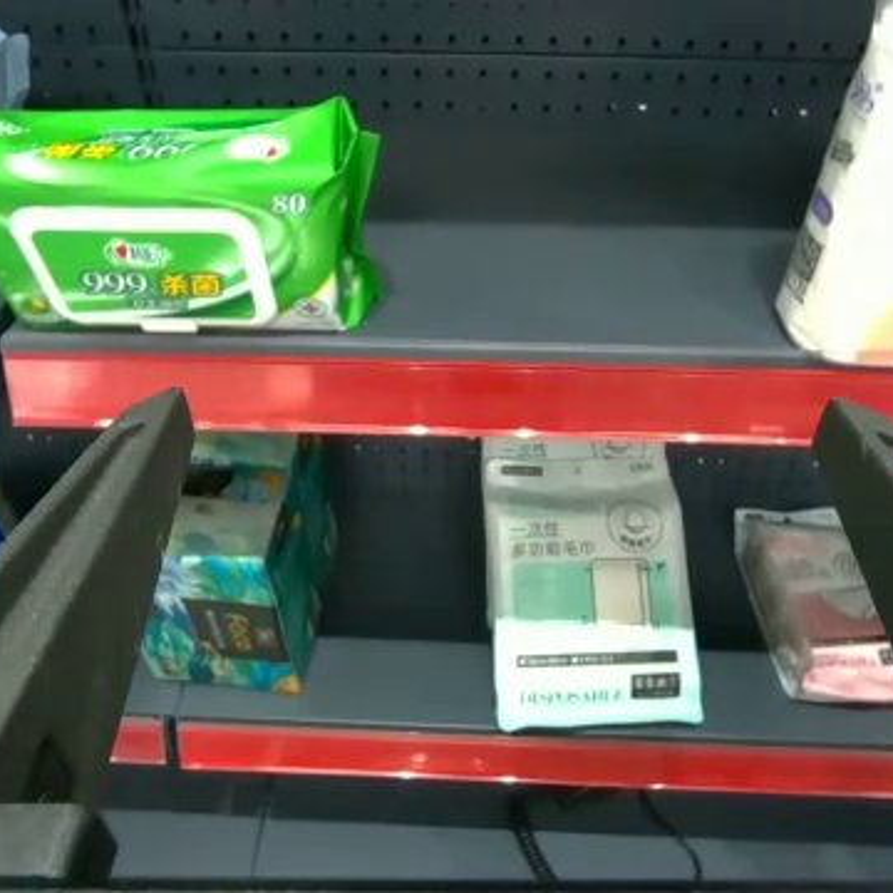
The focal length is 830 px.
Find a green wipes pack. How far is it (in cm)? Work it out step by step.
Position in the image: (159, 222)
Edge pixels: (144, 110), (148, 329)
Apparent size = sqrt((148 - 144)^2 + (329 - 110)^2) = 219 px
True size: about 10.3 cm
Depth = focal length * true size / apparent size = 830 * 10.3 / 219 = 39.0 cm
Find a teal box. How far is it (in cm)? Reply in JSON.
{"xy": [246, 556], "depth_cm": 57.9}
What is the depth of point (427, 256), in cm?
48.9
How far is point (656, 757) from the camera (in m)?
0.678
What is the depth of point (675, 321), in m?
0.441
